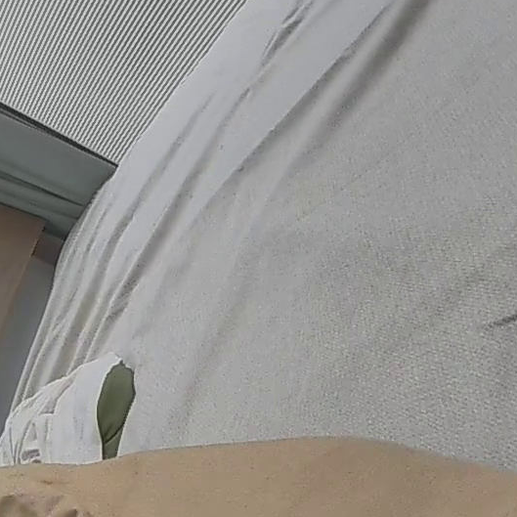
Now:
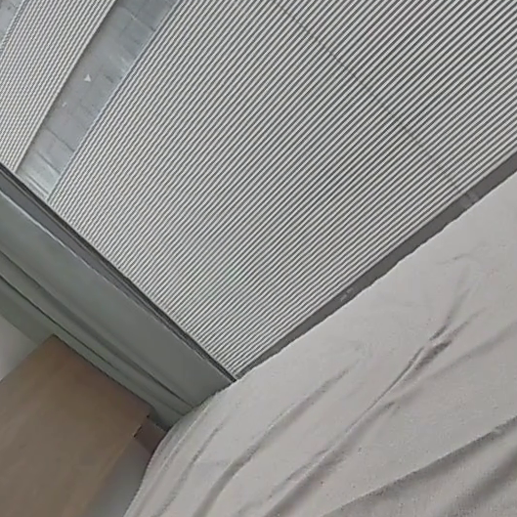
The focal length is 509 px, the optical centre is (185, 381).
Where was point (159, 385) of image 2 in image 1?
[47, 194]
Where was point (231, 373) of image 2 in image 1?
[114, 160]
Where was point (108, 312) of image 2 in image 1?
out of view
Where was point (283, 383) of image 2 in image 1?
[158, 139]
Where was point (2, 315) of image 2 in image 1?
out of view
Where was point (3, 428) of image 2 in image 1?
out of view
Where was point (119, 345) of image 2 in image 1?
out of view
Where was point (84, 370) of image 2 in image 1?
out of view
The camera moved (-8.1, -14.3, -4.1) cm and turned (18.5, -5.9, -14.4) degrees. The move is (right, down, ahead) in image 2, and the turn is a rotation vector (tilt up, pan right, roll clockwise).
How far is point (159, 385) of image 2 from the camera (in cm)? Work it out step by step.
Match in image 1: (47, 194)
Lens distortion: too large to triangulate
Estimated depth ≈ 150.4 cm
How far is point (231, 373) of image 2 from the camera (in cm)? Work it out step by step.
Match in image 1: (114, 160)
Lens distortion: too large to triangulate
Estimated depth ≈ 151.2 cm
